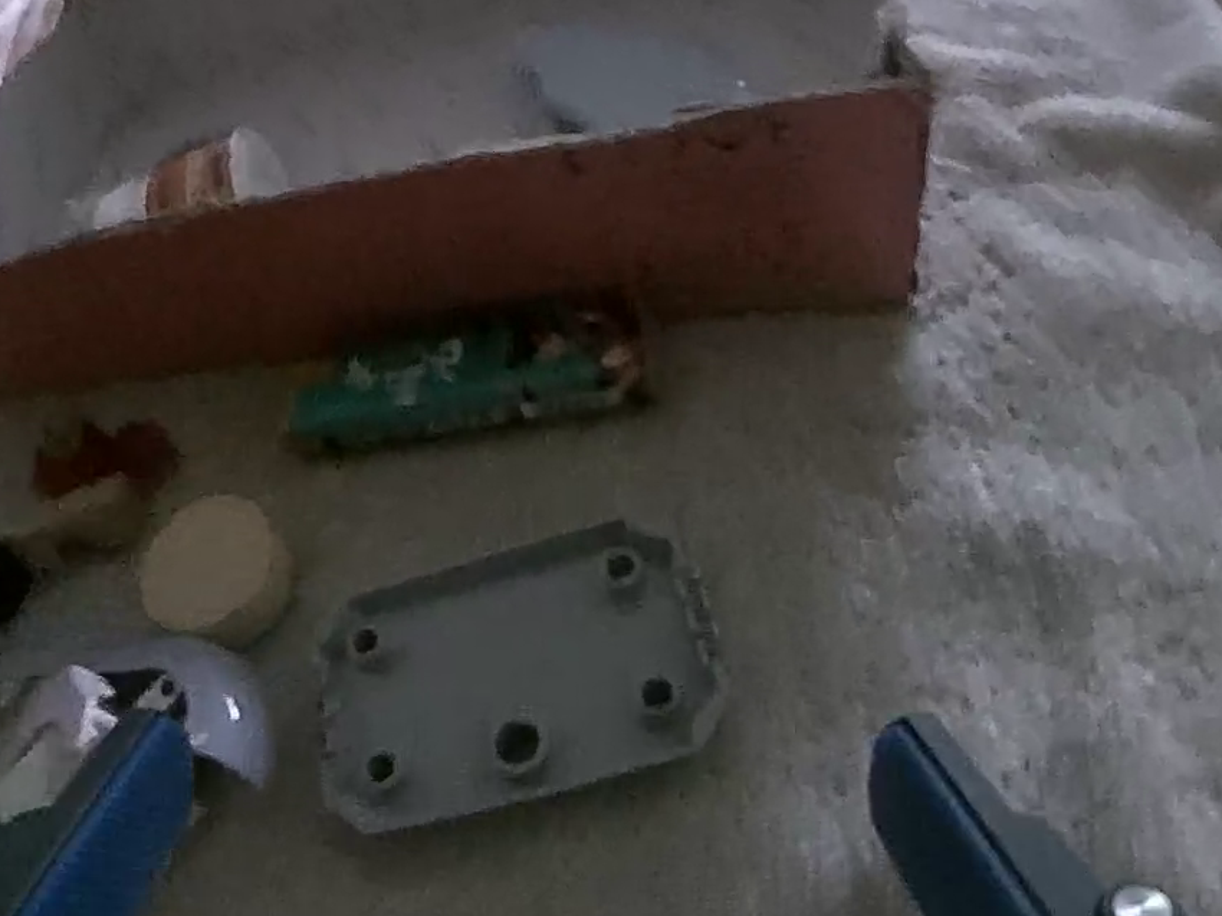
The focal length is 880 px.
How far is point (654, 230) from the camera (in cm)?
15.8
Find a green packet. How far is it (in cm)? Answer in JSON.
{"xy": [463, 377], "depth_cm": 17.0}
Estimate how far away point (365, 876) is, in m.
0.131
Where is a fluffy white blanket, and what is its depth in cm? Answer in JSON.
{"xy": [1139, 585], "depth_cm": 12.2}
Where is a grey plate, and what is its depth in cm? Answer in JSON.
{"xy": [521, 679], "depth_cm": 14.3}
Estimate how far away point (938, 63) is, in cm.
20.6
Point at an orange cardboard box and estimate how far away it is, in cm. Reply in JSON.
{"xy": [420, 269], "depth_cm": 17.1}
